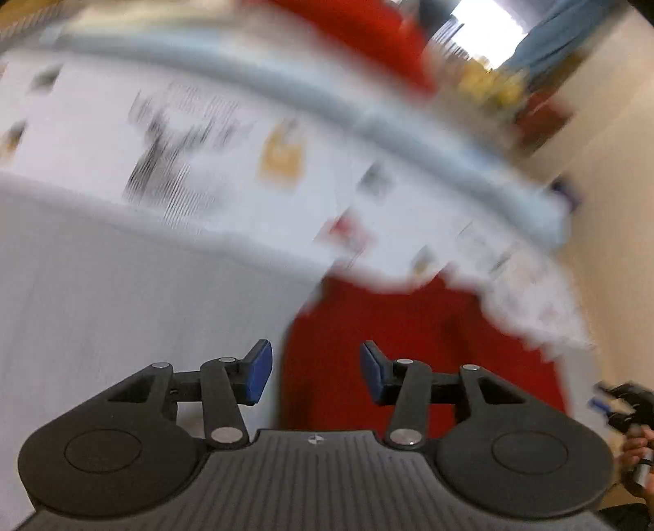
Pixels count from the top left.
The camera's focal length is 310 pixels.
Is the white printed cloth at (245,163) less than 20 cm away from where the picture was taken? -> no
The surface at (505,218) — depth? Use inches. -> 31.1 in or so.
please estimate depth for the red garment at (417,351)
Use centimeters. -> Roughly 31.1 cm from the viewpoint.
